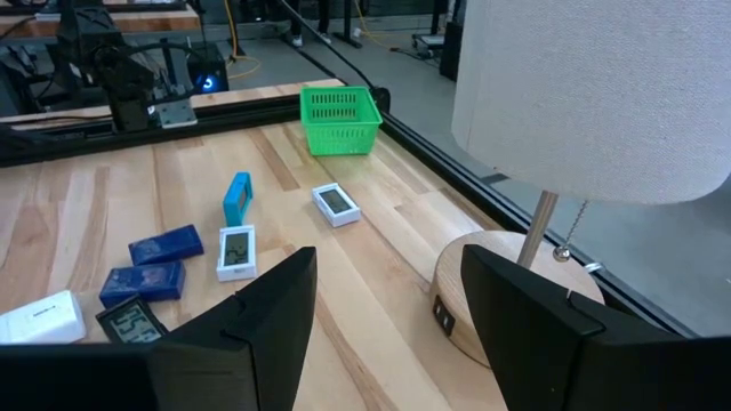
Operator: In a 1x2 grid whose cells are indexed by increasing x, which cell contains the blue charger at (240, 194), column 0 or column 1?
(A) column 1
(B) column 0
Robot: (B)
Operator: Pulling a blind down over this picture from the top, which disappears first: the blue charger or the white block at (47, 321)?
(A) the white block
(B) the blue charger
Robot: (B)
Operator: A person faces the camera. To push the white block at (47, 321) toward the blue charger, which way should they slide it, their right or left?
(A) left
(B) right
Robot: (A)
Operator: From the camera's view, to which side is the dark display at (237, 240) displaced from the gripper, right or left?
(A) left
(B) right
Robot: (A)
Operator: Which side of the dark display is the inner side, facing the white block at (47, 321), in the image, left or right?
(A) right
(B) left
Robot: (B)
